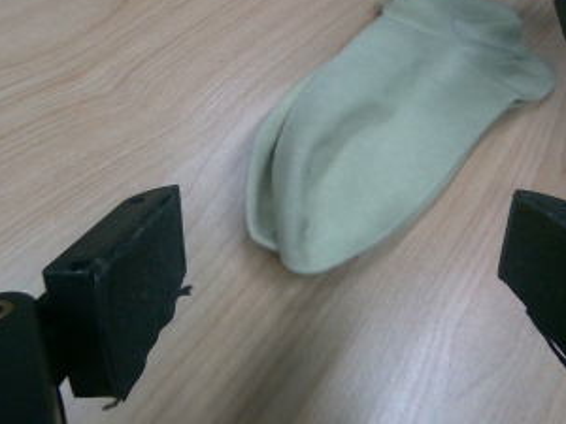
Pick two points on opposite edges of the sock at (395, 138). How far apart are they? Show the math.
True span: about 7.5 cm
Opposite edges: (326, 63), (441, 189)
Span in the image = sqrt((441 - 326)^2 + (189 - 63)^2) = 171 px
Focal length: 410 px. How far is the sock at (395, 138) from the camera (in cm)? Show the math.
Depth = focal length * true span / span in the image = 410 * 7.5 / 171 = 18.0 cm
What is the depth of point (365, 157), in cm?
17.3
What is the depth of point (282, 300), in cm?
14.6
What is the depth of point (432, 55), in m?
0.208
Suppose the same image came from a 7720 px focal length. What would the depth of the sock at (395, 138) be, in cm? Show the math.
Depth = focal length * true span / span in the image = 7720 * 7.5 / 171 = 338.6 cm
